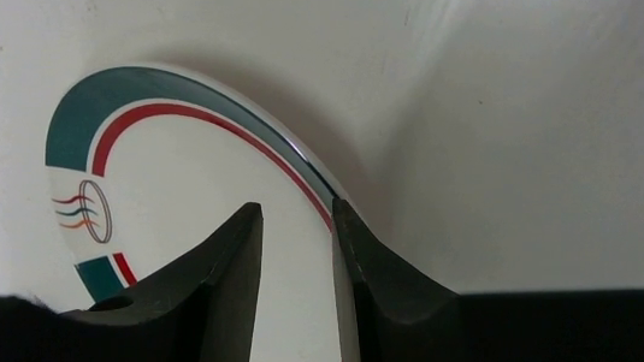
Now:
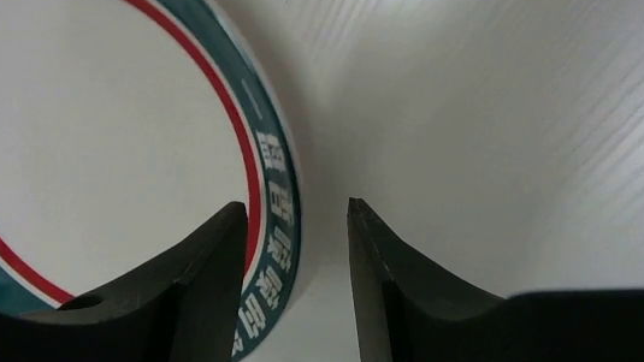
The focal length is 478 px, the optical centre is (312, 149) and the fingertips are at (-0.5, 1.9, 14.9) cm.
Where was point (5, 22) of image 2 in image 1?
[146, 146]
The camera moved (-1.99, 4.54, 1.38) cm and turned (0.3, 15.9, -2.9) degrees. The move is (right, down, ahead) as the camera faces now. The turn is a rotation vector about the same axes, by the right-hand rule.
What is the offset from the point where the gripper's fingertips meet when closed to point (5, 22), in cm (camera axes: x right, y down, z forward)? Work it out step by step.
Match in image 1: (146, 146)
Lens distortion: small
Without the rotation = (146, 146) rotated by (-0.3, -15.9, 2.9) degrees = (-23, 135)
Shift in y = 135 - 22 = 113 px
Pixels from centre = 135 - 149 = -14 px
Depth = (focal length * move down - pixels from centre * move ahead) / shift = (478 * 4.54 - (-14) * 1.38) / 113 = (2170.12 - (-19.32)) / 113 = 2189.44 / 113 = 19.4 cm
Right of the camera ~ -12.7 cm
Down from the camera ~ -5.2 cm
Offset = (right, down, depth) - fingertips = (-12.7, -5.2, 19.4) - (-0.5, 1.9, 14.9) = (-12.2, -7.1, 4.5) cm
Between the fingers? no
